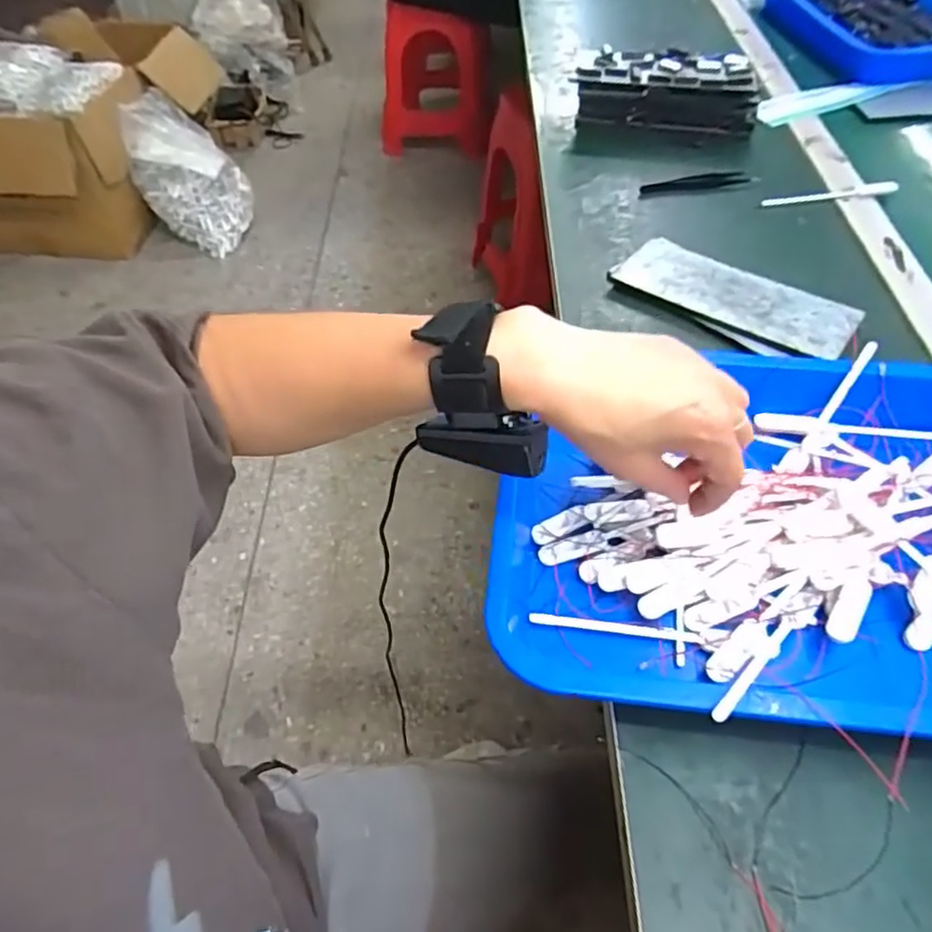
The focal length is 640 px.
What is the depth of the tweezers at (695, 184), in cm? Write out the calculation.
Edge pixels: (639, 190), (750, 177)
Real size across the view ≈ 12.1 cm
Size in the image = √((750 − 639)² + (190 − 177)²) = 112 px
Distance from the camera = focal length × real size / size in the image = 640 × 12.1 / 112 = 69.1 cm
